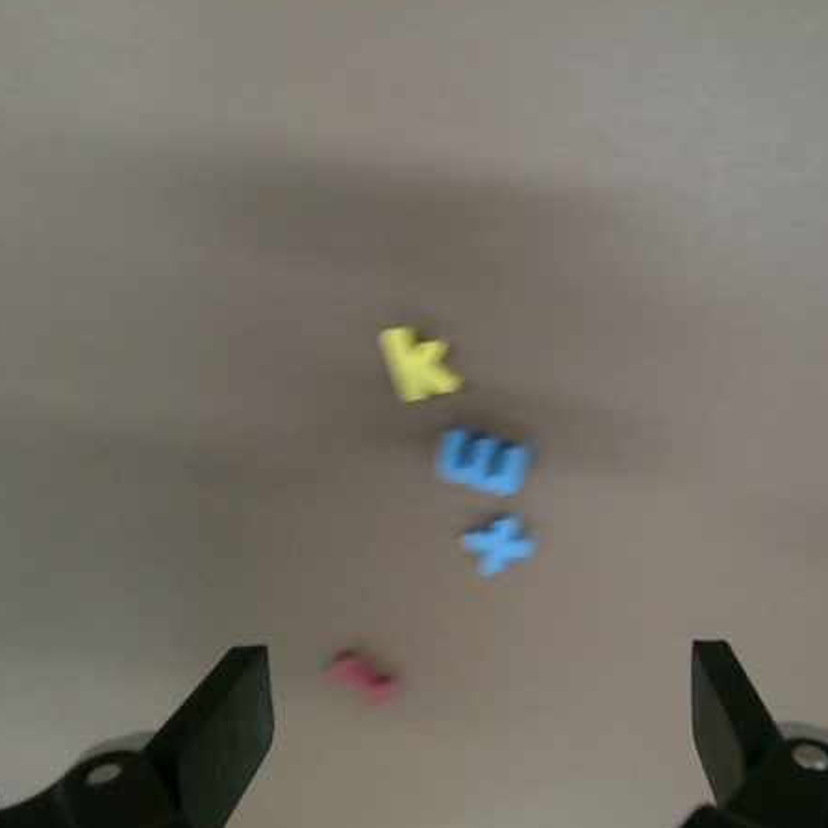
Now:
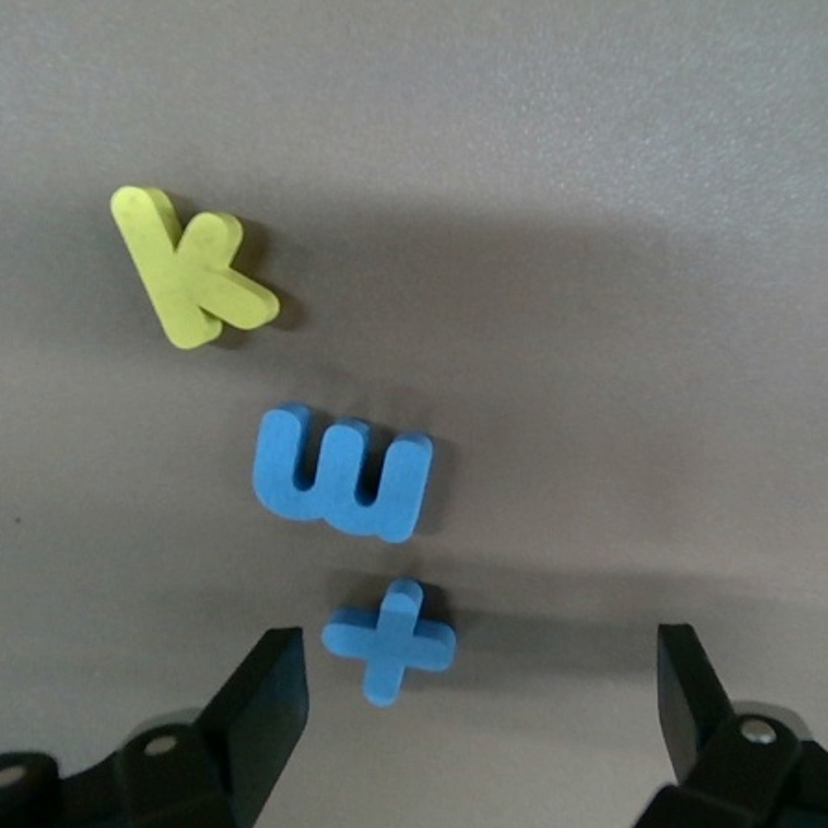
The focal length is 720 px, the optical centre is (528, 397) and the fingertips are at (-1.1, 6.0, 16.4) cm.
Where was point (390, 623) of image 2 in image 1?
[496, 535]
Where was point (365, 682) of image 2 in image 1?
[478, 565]
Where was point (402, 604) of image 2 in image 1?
[505, 525]
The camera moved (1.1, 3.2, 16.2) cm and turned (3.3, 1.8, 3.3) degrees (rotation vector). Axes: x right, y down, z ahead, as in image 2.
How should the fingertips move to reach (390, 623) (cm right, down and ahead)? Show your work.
Match in image 1: (496, 535)
Lens distortion: small
Without the rotation = (496, 535) rotated by (-3.3, -1.8, -3.3) degrees = (482, 581)
Parallax in x = 482 - 390 = 92 px
Pixels from centre = 482 - 528 = -46 px
Depth = (focal length × move right - pixels from centre × move ahead) / parallax = (720 × 1.1 - (-46) × 16.2) / 92 = (792 - (-745.2)) / 92 = 1537.2 / 92 = 16.7 cm
Right of the camera = (x - centre x) × depth / focal length = (390 - 528) × 16.7 / 720 = -3.2 cm
Down from the camera = (y - centre y) × depth / focal length = (623 - 397) × 16.7 / 720 = 5.2 cm
Offset = (right, down, depth) - fingertips = (-3.2, 5.2, 16.7) - (-1.1, 6.0, 16.4) = (-2.1, -0.8, 0.3) cm
Between the fingers? maybe
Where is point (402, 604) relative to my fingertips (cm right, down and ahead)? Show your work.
Match in image 1: (505, 525)
Lens distortion: small
Without the rotation = (505, 525) rotated by (-3.3, -1.8, -3.3) degrees = (491, 570)
Parallax in x = 491 - 402 = 89 px
Pixels from centre = 491 - 528 = -37 px
Depth = (focal length × move right - pixels from centre × move ahead) / parallax = (720 × 1.1 - (-37) × 16.2) / 89 = (792 - (-599.4)) / 89 = 1391.4 / 89 = 15.6 cm
Right of the camera = (x - centre x) × depth / focal length = (402 - 528) × 15.6 / 720 = -2.7 cm
Down from the camera = (y - centre y) × depth / focal length = (604 - 397) × 15.6 / 720 = 4.5 cm
Offset = (right, down, depth) - fingertips = (-2.7, 4.5, 15.6) - (-1.1, 6.0, 16.4) = (-1.6, -1.5, -0.8) cm
Between the fingers? maybe
